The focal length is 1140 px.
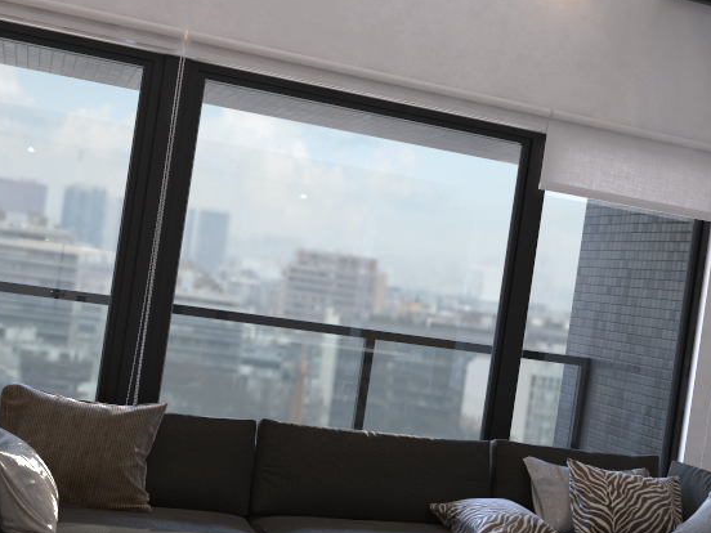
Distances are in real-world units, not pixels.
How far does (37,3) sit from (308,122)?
115 centimetres

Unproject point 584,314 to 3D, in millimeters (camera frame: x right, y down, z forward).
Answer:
(1069, 225, 5267)

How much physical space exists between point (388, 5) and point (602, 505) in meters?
2.26

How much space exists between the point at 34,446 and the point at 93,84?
153 centimetres

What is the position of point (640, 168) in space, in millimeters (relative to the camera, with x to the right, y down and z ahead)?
(1326, -460, 5229)

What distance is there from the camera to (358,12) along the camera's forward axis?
191 inches

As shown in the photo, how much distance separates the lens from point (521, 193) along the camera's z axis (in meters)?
5.15

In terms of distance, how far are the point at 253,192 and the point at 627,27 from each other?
1892 mm

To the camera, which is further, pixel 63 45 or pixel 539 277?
pixel 539 277

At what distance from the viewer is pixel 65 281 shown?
465cm

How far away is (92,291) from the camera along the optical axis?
4677mm

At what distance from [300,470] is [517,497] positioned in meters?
0.90

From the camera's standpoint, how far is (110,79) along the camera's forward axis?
15.4ft

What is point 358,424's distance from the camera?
4.98m

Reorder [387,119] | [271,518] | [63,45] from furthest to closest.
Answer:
1. [387,119]
2. [63,45]
3. [271,518]

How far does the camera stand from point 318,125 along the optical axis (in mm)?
4914

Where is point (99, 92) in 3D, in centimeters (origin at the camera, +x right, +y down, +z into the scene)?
(-101, -69, 467)

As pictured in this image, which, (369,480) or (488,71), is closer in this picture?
(369,480)

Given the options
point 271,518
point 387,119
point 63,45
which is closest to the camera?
point 271,518

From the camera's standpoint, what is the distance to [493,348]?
16.9ft

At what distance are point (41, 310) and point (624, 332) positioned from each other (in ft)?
8.52

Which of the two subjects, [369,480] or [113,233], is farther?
[113,233]

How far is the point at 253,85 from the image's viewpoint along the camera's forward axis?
482 centimetres
